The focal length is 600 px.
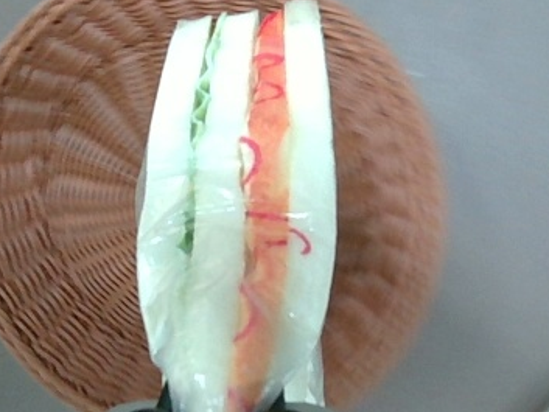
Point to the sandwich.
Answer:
(235,252)

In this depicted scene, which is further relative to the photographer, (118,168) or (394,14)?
(118,168)

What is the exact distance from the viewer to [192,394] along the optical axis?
12.9 cm

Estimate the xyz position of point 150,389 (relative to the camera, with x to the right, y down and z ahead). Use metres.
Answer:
(-0.081, 0.118, 0.395)

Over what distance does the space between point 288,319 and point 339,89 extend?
0.808 ft

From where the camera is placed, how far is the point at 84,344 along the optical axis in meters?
0.40

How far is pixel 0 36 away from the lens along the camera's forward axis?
405mm

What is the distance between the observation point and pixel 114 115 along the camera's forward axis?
39.1 cm

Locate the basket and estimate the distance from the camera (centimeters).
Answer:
(42, 206), 40.6 centimeters

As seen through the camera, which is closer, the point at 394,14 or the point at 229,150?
the point at 229,150

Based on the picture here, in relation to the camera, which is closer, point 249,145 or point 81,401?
point 249,145

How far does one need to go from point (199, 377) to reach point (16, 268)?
304 millimetres

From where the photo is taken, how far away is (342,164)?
1.235 ft

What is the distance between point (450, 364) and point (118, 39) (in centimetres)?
30.0

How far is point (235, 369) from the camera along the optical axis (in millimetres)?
129

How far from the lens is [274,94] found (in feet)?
0.53

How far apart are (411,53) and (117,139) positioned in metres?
0.20

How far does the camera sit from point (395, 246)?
1.163 ft

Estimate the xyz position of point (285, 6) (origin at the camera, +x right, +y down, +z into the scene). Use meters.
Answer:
(0.003, -0.063, 0.189)
